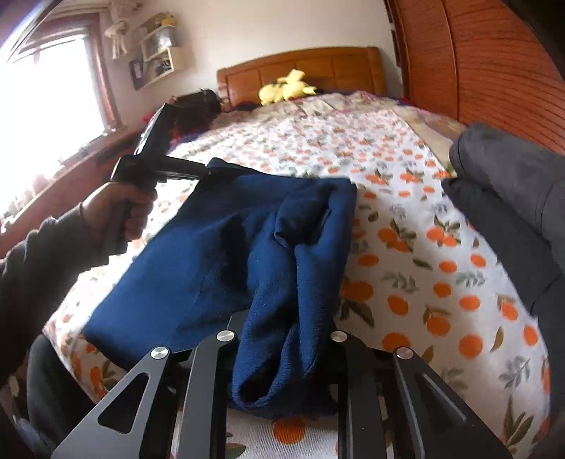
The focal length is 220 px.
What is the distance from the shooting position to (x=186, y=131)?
1.30 m

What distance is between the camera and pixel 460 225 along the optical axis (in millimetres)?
209

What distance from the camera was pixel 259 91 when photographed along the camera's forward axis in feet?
5.17

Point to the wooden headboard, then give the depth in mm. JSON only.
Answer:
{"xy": [317, 67], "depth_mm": 1379}

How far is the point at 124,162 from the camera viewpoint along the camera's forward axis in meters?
0.19

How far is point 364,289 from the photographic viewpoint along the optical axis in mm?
167

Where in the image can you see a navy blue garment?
[226, 247]

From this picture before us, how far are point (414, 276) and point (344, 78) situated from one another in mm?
1869

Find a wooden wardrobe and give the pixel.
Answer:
[476,60]

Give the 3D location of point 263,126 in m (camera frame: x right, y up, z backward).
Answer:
(-0.097, 0.583, -1.000)

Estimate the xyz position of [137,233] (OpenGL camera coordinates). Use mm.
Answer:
(-192, 9, -242)

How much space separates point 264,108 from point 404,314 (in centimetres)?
167.1

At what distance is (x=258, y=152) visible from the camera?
61.4cm

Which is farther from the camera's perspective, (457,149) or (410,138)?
(410,138)

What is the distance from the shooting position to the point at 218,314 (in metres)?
0.14

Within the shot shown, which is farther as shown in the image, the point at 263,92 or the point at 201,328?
the point at 263,92

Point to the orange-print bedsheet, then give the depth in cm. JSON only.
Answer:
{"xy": [406, 268], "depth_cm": 18.5}

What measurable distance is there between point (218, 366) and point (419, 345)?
0.13m

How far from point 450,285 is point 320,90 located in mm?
1620

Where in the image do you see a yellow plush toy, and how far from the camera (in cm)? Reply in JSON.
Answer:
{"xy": [286, 88], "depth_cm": 139.9}

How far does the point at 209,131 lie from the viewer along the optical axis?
1.30 m
